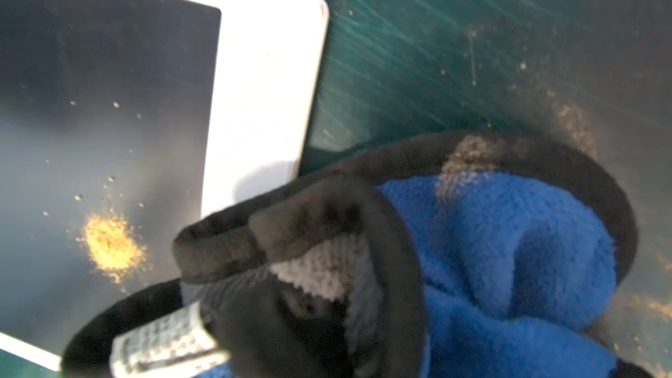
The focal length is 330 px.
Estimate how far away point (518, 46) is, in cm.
8.1
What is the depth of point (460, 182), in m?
0.085
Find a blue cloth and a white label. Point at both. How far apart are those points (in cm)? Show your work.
Blue cloth: at (513, 246), depth ~ 8.1 cm
White label: at (169, 350), depth ~ 8.0 cm
Offset across the image ~ 8.7 cm
Depth offset = 8.1 - 8.0 = 0.1 cm
Straight-line distance = sqrt(offset across the image**2 + depth offset**2) = sqrt(8.7**2 + 0.1**2) = 8.7 cm
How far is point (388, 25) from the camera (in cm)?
8.4
